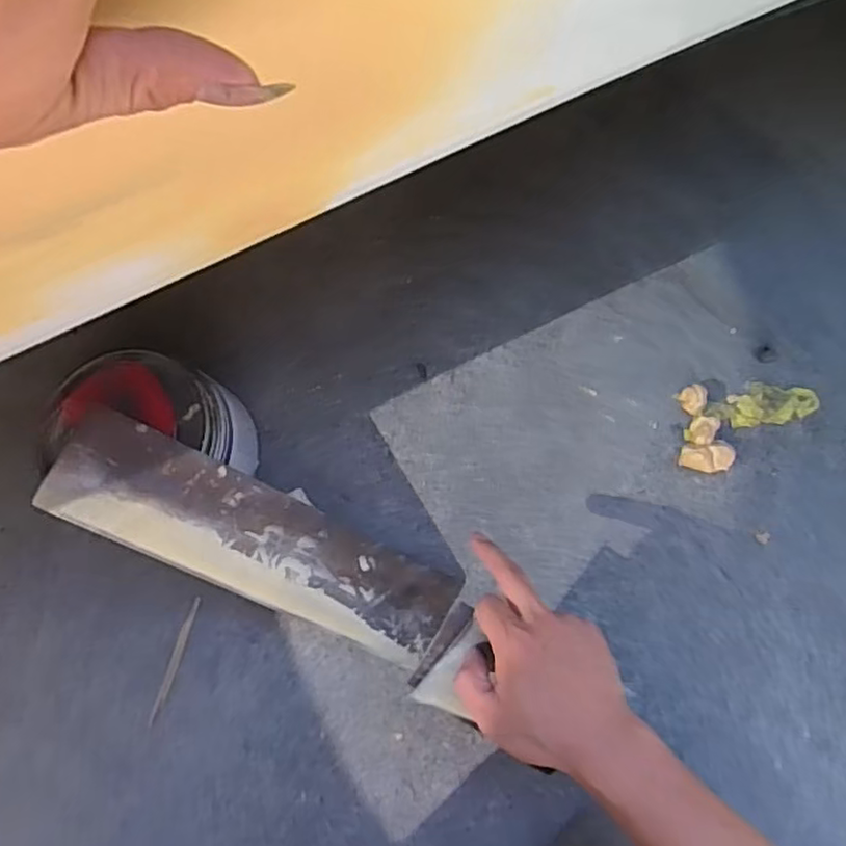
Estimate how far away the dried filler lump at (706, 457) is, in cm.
61.1
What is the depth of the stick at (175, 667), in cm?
61.5
